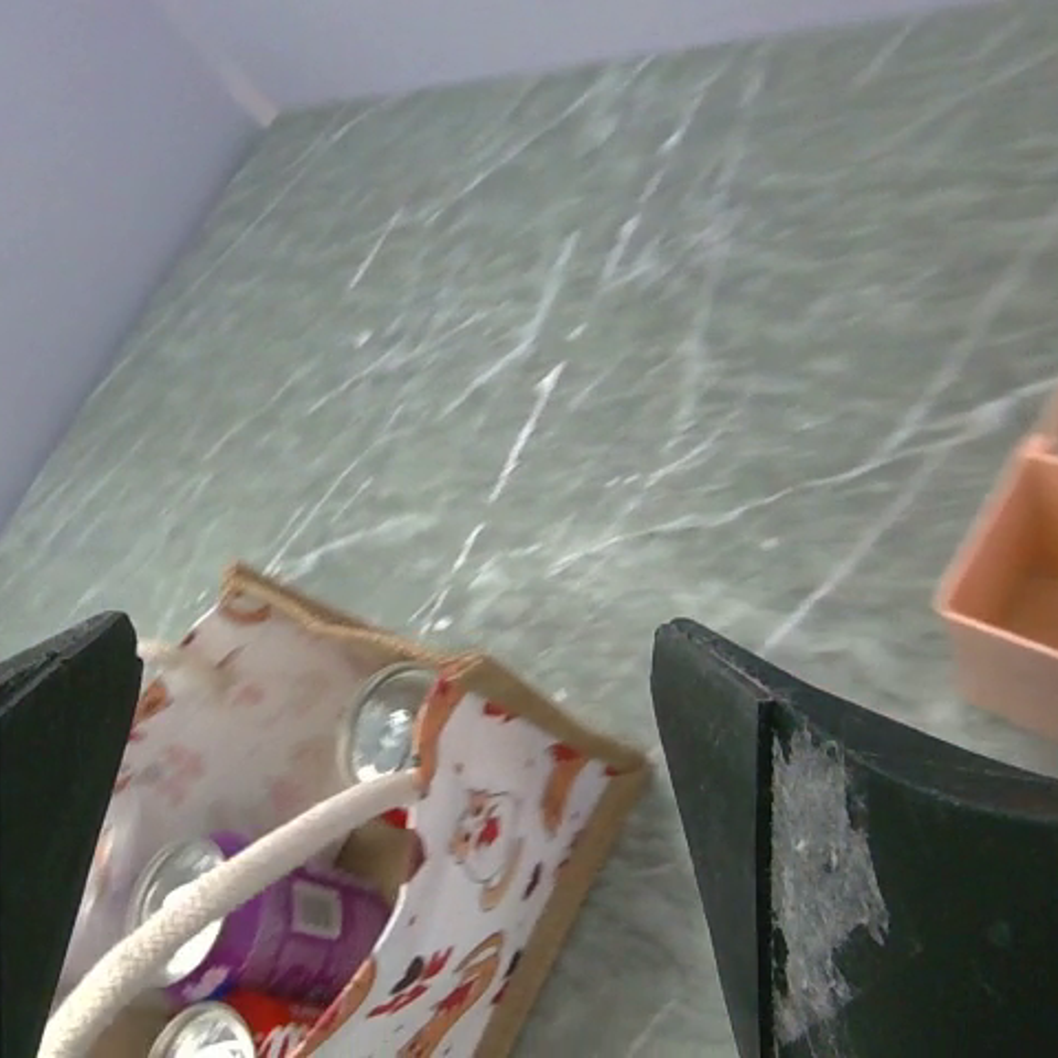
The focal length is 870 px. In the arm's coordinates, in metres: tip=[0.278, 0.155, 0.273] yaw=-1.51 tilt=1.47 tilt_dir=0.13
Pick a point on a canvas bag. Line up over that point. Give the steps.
Canvas bag: pixel (243, 710)
Going straight down, the gripper lands at: (777, 874)
Error right in the picture ~ -0.196 m
Error up in the picture ~ 0.071 m
Picture right, in the arm's axes = (cos(yaw), sin(yaw)) = (cos(-1.51), sin(-1.51)) = (0.061, -0.998)
Picture up, in the arm's axes = (-sin(yaw), cos(yaw)) = (0.998, 0.061)
Move = error right * picture right + error up * picture up = -0.196 * (0.061, -0.998) + 0.071 * (0.998, 0.061) = (0.059, 0.200) m
New position = tip + move = (0.278, 0.155) + (0.059, 0.200) = (0.337, 0.355) m
Distance to move = sqrt(0.059**2 + 0.200**2) = 0.209 m
Lined up to begin with (within 0.02 m)? 0.209 >= 0.02, so no
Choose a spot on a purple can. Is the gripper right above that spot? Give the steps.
Purple can: pixel (303, 937)
Going straight down, the gripper lands at: (777, 874)
Error right in the picture ~ -0.176 m
Error up in the picture ~ -0.020 m
Picture right, in the arm's axes = (cos(yaw), sin(yaw)) = (cos(-1.51), sin(-1.51)) = (0.061, -0.998)
Picture up, in the arm's axes = (-sin(yaw), cos(yaw)) = (0.998, 0.061)
Move = error right * picture right + error up * picture up = -0.176 * (0.061, -0.998) + (-0.020) * (0.998, 0.061) = (-0.031, 0.174) m
New position = tip + move = (0.278, 0.155) + (-0.031, 0.174) = (0.247, 0.329) m
Distance to move = sqrt((-0.031)**2 + 0.174**2) = 0.177 m
Lined up (within 0.02 m)? 0.177 >= 0.02, so no
